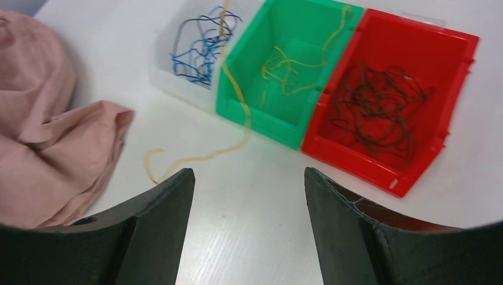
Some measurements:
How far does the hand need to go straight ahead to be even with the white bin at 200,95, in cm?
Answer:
18.4 cm more.
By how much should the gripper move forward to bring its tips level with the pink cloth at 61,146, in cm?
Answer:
The pink cloth at 61,146: 15.4 cm.
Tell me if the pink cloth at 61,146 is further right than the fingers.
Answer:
no
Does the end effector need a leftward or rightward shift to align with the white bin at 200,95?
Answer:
I'd say left.
